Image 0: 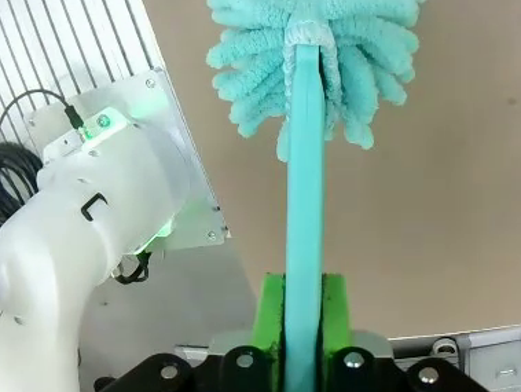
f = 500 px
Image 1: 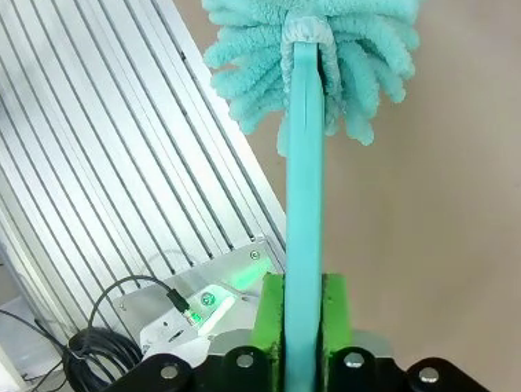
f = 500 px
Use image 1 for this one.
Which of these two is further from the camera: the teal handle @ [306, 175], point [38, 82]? It would be point [38, 82].
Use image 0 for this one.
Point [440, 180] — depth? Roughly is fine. Close to 38 cm.
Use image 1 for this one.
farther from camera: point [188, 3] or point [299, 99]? That's point [188, 3].
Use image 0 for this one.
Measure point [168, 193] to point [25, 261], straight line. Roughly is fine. Close to 21 cm.
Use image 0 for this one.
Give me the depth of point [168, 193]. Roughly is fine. Approximately 58 cm.
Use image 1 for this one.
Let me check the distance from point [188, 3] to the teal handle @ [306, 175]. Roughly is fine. I get 29 cm.
